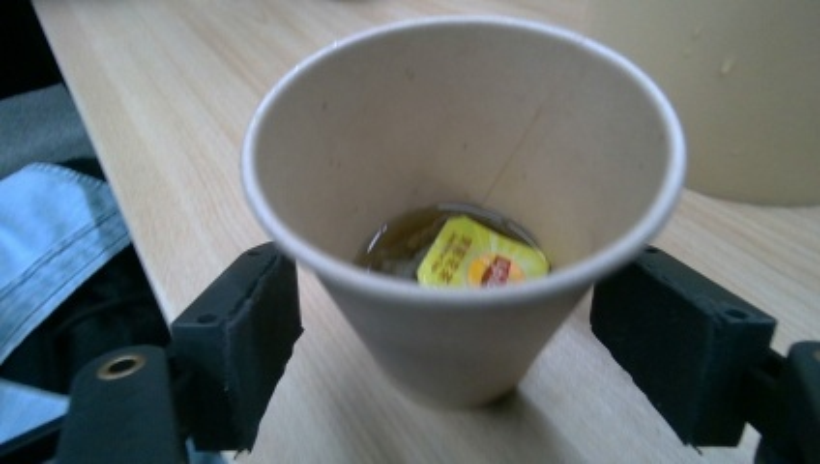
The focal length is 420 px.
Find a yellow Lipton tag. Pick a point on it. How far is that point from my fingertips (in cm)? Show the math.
Where the fingertips would meet: at (442, 264), depth ≈ 11.2 cm
Yellow Lipton tag: at (476, 258), depth ≈ 11.9 cm
Forward = object depth - fingertip depth = 11.9 - 11.2 = 0.7 cm
Right of the fingertips ≈ 1.0 cm
Down from the fingertips ≈ -0.1 cm
Straight-line distance = √(forward² + right² + down²) = √(0.7² + 1.0² + (-0.1)²) = 1.2 cm
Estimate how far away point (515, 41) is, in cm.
9.4
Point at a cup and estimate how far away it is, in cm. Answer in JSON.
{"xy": [486, 111], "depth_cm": 10.8}
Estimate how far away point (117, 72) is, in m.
0.26
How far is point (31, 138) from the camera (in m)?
1.21
